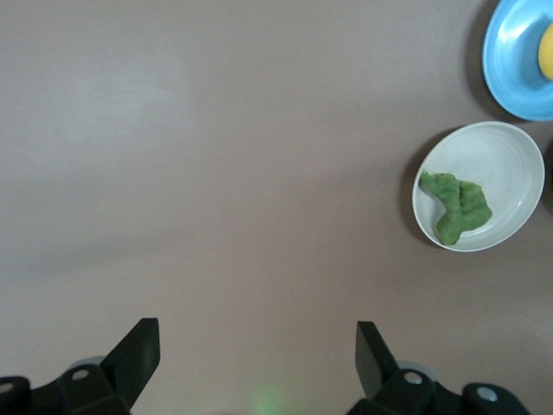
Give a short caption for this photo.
Two dishes near an open gripper
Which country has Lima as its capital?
Peru
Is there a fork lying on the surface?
No, there isn't.
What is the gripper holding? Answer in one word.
Nothing
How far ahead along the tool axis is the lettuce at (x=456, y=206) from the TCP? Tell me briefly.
The approach-axis offset between the TCP and the lettuce at (x=456, y=206) is 33.2 cm.
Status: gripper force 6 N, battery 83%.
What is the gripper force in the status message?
6 N
